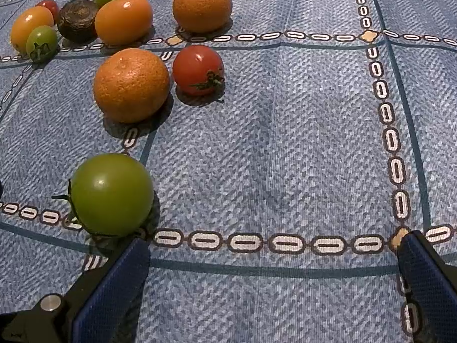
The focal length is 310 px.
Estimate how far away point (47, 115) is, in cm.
15.0
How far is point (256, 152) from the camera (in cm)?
13.6
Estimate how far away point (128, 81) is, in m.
0.127
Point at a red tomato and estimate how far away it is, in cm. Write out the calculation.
Location: (197, 66)
Edge pixels: (172, 70), (224, 70)
Size in pixels = 224 - 172 = 52 px
Actual size ≈ 2.6 cm
Distance = focal length * actual size / size in pixels = 310 * 2.6 / 52 = 15.5 cm
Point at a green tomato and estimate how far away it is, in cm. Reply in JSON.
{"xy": [111, 185], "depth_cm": 9.4}
